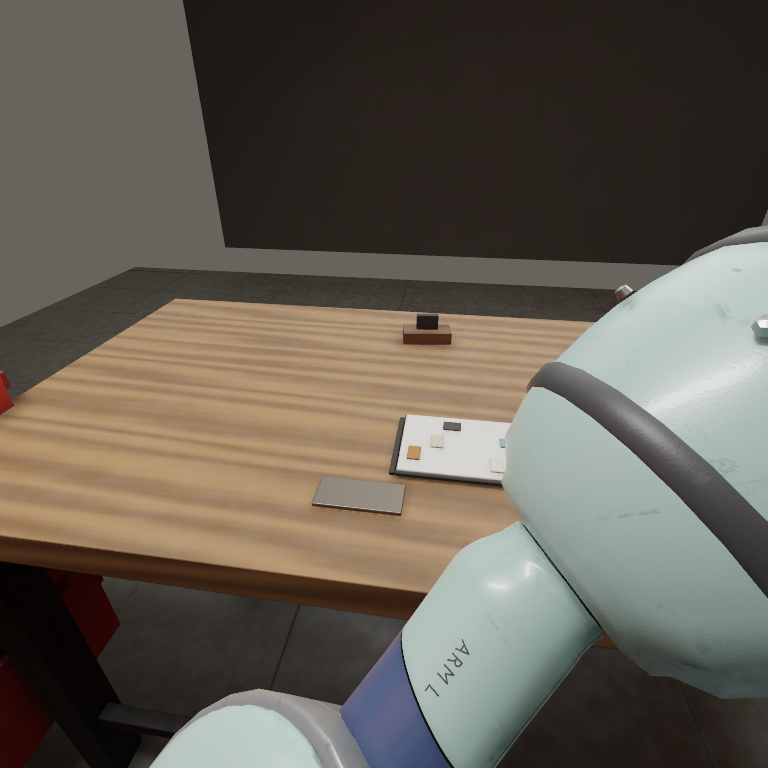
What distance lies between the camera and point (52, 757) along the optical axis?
3.253 ft

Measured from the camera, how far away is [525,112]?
3.936 metres

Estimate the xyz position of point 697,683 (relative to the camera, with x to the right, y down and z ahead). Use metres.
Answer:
(0.082, 0.079, 0.119)

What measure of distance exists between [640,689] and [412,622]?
1.325 metres

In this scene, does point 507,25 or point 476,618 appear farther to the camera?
point 507,25

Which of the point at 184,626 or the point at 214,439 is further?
the point at 184,626

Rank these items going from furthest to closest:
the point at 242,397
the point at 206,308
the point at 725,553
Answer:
the point at 206,308 > the point at 242,397 > the point at 725,553

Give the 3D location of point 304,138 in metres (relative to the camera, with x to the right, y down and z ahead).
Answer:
(-0.754, -2.327, 4.297)

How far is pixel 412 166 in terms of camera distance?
14.039ft

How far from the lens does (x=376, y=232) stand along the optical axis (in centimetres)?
463.3

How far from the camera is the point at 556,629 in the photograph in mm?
133

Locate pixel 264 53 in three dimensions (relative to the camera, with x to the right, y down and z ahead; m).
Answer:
(-1.056, -2.919, 4.005)

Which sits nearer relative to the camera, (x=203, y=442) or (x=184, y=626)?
(x=203, y=442)

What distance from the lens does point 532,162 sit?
4.116 m

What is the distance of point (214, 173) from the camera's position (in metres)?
4.581

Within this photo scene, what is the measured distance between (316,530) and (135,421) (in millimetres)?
378

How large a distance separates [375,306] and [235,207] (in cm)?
235.3

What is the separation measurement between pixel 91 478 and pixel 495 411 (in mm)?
585

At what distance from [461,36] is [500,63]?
1.269 ft

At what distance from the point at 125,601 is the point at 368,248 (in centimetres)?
402.1

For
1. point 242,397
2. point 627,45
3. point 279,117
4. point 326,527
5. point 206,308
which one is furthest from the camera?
point 279,117

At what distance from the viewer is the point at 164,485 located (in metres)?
0.582

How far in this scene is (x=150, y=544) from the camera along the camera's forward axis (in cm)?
50.1
